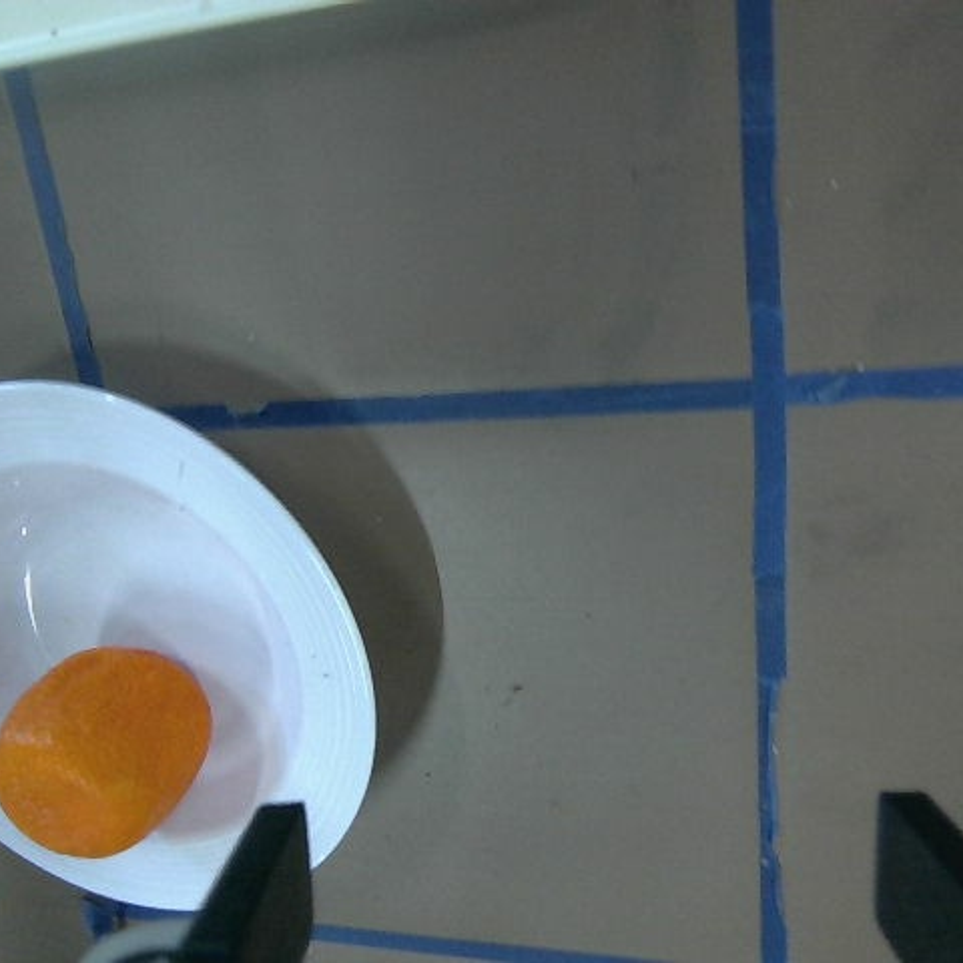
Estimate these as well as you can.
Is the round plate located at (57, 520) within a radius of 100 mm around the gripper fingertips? no
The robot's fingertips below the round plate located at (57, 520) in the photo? Yes.
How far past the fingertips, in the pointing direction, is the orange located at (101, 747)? About 6.3 in, forward only.
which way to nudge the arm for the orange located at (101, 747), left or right My answer: left.
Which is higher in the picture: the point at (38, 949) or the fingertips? The fingertips are higher in the picture.
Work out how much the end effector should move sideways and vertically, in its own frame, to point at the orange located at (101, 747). Shift 6.2 in left and 2.1 in down.
